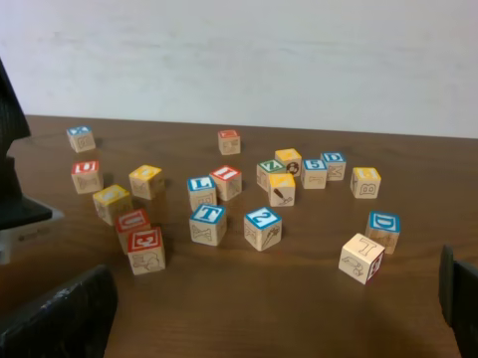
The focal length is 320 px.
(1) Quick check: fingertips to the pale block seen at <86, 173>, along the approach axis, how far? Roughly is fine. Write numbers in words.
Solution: Thirty centimetres
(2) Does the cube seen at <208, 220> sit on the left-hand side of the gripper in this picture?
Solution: Yes
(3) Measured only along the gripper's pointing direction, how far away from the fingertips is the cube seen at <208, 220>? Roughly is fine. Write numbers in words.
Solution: Twenty-one centimetres
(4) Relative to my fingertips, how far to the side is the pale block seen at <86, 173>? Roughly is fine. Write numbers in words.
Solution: Left: twenty-four centimetres
